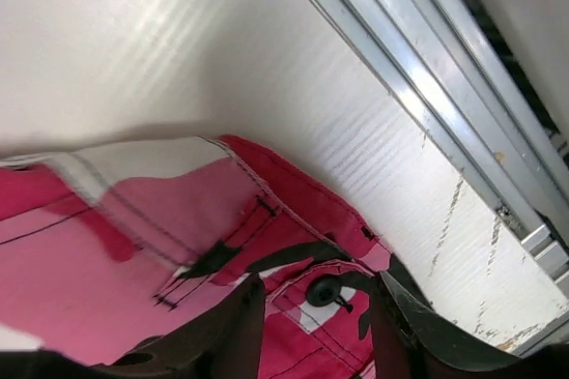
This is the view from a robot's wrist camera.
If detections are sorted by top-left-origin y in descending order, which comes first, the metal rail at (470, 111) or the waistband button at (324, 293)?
The waistband button.
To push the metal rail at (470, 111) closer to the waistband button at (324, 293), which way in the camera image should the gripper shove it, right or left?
Left.
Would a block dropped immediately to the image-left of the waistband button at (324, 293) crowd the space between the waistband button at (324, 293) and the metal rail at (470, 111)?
No.
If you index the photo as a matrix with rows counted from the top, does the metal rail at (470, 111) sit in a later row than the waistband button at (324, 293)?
No.
